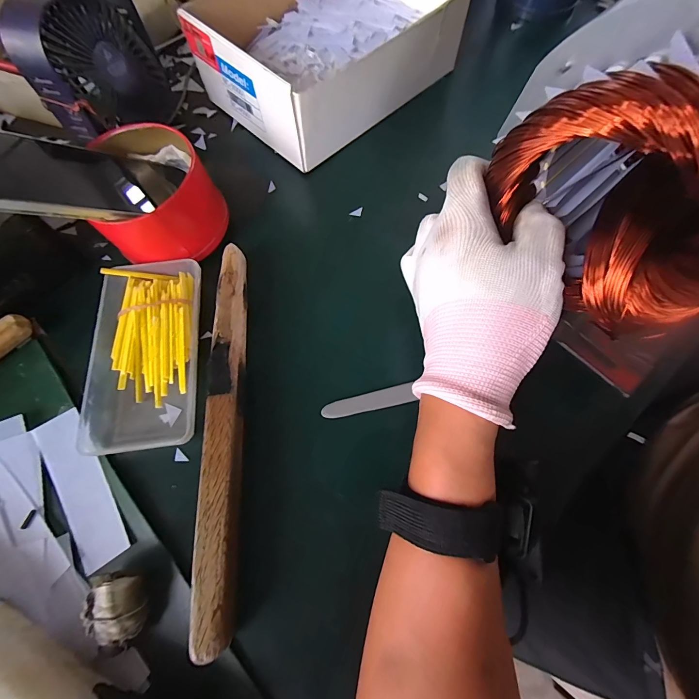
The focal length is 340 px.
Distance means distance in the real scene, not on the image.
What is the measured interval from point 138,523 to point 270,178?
0.322 meters

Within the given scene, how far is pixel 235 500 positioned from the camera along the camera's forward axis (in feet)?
0.729

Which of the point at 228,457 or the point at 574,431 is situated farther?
the point at 574,431

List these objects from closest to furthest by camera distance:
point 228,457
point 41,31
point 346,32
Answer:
point 228,457 < point 41,31 < point 346,32

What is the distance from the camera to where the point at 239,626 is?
0.215 meters

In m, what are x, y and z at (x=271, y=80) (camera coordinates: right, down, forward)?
(-0.065, -0.223, 0.284)

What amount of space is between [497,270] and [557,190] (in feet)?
0.276

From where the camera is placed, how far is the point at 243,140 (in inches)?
14.72

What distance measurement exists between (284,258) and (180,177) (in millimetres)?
119

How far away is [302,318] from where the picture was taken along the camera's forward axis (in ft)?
1.088

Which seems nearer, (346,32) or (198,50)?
(198,50)

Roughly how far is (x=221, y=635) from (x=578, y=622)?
0.332m

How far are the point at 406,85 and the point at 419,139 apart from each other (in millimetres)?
51

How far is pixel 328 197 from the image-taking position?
33.6cm

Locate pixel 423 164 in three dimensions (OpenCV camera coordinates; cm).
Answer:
(7.7, -19.1, 35.3)

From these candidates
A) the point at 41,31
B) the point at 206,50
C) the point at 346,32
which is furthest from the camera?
the point at 346,32

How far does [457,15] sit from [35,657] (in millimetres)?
605

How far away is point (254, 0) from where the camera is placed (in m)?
0.359

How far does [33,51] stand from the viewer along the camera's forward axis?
0.264 m

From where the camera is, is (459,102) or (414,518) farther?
(459,102)

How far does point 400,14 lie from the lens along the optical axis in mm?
379

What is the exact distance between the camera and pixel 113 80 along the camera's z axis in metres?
0.315

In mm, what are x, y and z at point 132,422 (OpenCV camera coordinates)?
(-165, 56, 259)
